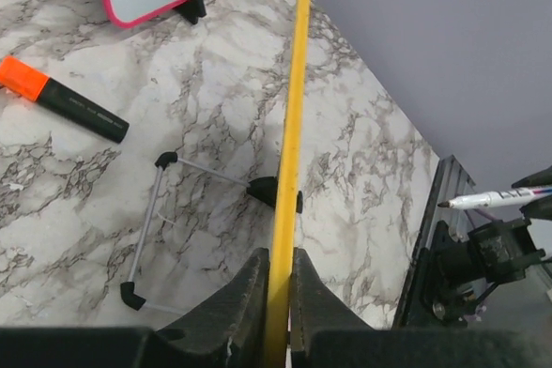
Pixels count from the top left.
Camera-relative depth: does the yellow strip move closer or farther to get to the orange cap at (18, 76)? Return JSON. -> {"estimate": "farther"}
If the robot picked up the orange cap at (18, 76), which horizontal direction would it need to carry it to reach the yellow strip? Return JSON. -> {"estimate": "right"}
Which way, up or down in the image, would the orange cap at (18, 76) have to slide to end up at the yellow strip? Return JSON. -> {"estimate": "down"}
